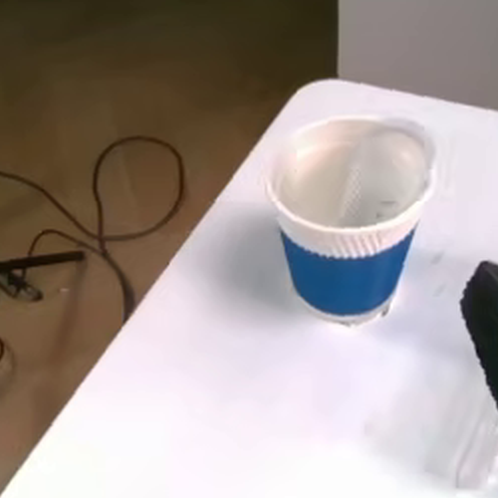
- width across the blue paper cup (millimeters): 71
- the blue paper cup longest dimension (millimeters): 103
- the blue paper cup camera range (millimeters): 316
